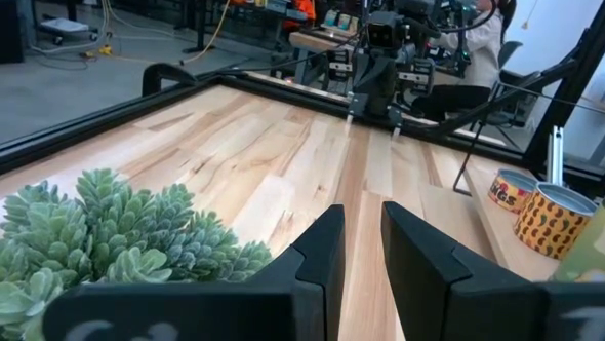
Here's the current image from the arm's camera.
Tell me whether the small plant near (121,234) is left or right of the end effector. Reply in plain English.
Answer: The side of the gripper that the small plant near (121,234) is on is the left.
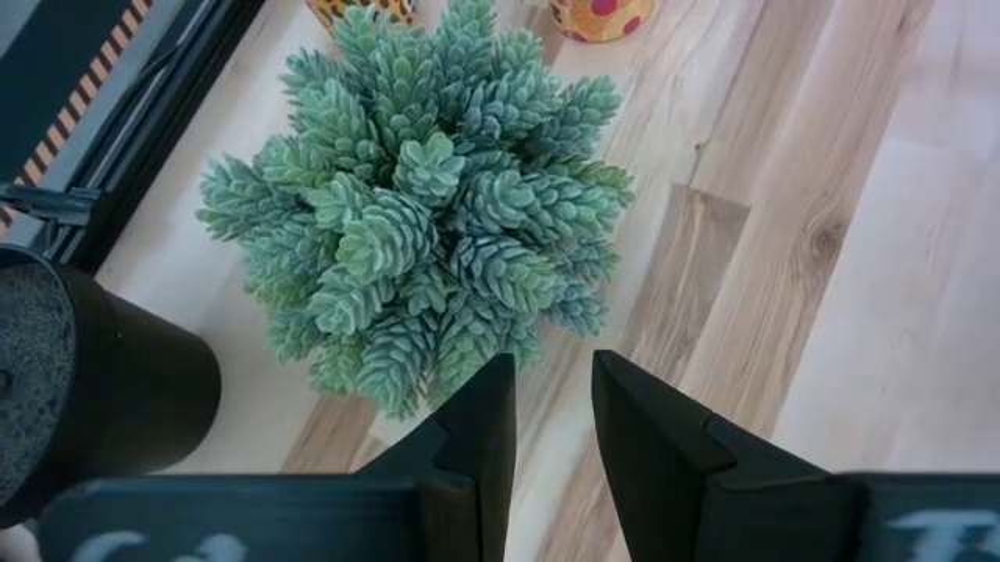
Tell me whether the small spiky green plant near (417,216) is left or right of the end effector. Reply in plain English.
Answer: The side of the gripper that the small spiky green plant near (417,216) is on is the left.
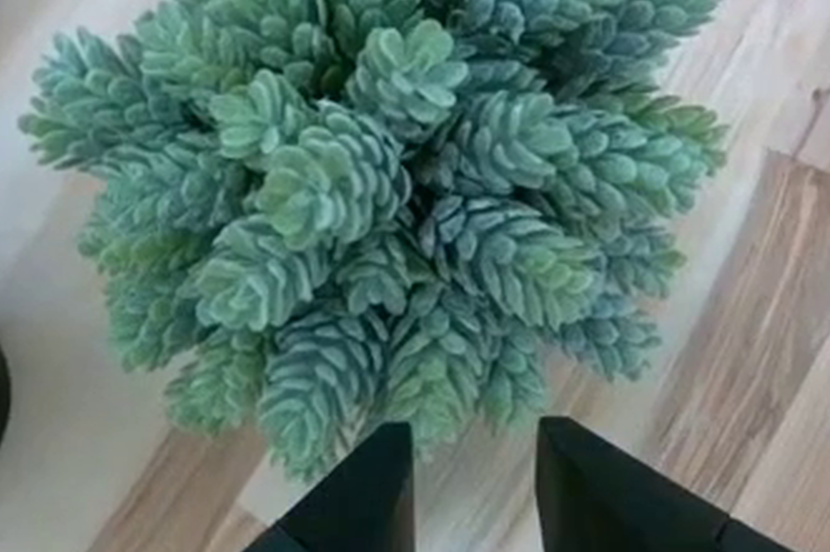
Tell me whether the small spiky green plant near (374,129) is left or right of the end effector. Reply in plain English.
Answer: The side of the gripper that the small spiky green plant near (374,129) is on is the left.
